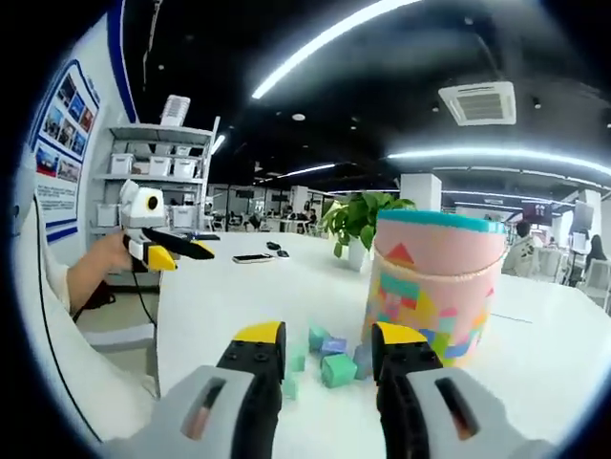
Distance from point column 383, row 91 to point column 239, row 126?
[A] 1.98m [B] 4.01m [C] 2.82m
C

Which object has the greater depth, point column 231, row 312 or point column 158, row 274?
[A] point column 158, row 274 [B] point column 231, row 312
A

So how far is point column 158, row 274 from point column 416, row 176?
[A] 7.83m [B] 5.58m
B

